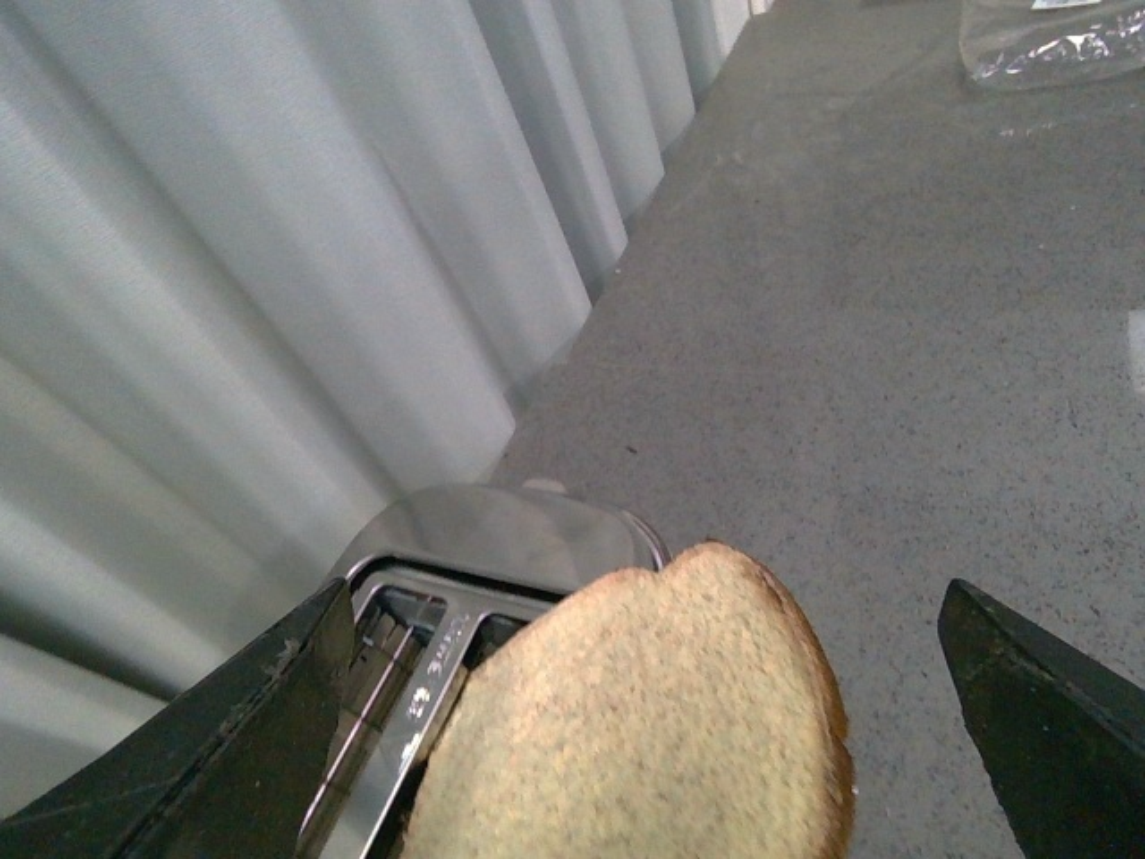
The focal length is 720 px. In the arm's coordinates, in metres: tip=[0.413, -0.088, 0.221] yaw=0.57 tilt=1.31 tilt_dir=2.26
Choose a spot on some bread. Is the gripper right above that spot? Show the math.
Bread: at (636, 723)
Spot straight below the gripper: (745, 765)
Offset right in the image ≈ -0.026 m
Offset up in the image ≈ 0.015 m
Image right, in the arm's axes = (cos(yaw), sin(yaw)) = (cos(0.57), sin(0.57)) = (0.842, 0.540)
Image up, in the arm's axes = (-sin(yaw), cos(yaw)) = (-0.540, 0.842)
Move = offset right × image right + offset up × image up = -0.026 × (0.842, 0.540) + 0.015 × (-0.540, 0.842) = (-0.030, -0.001) m
Goal = tip + move = (0.413, -0.088) + (-0.030, -0.001) = (0.383, -0.089) m
Distance to move = √((-0.030)² + (-0.001)²) = 0.030 m
Lined up (within 0.02 m)? 0.030 ≥ 0.02, so no
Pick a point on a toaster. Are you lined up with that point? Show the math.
Toaster: at (474, 602)
Spot straight below the gripper: (745, 765)
Offset right in the image ≈ -0.103 m
Offset up in the image ≈ 0.088 m
Image right, in the arm's axes = (cos(yaw), sin(yaw)) = (cos(0.57), sin(0.57)) = (0.842, 0.540)
Image up, in the arm's axes = (-sin(yaw), cos(yaw)) = (-0.540, 0.842)
Move = offset right × image right + offset up × image up = -0.103 × (0.842, 0.540) + 0.088 × (-0.540, 0.842) = (-0.134, 0.018) m
Goal = tip + move = (0.413, -0.088) + (-0.134, 0.018) = (0.279, -0.070) m
Distance to move = √((-0.134)² + 0.018²) = 0.135 m
Lined up (within 0.02 m)? 0.135 ≥ 0.02, so no
